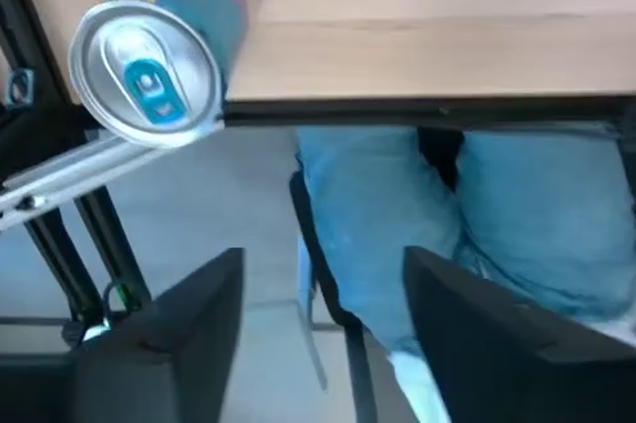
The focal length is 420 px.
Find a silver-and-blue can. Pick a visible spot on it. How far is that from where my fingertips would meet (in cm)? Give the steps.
Where the fingertips would meet: pixel (328, 268), depth: about 11.0 cm
Silver-and-blue can: pixel (159, 38), depth: about 12.4 cm
Ahead = object depth - fingertip depth = 12.4 - 11.0 = 1.4 cm
Right of the fingertips: about -4.9 cm
Down from the fingertips: about -6.6 cm
Total distance = sqrt(ahead^2 + right^2 + down^2) = sqrt(1.4^2 + (-4.9)^2 + (-6.6)^2) = 8.3 cm
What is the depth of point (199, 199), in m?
1.128
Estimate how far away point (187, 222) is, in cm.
119.3
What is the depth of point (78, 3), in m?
0.259
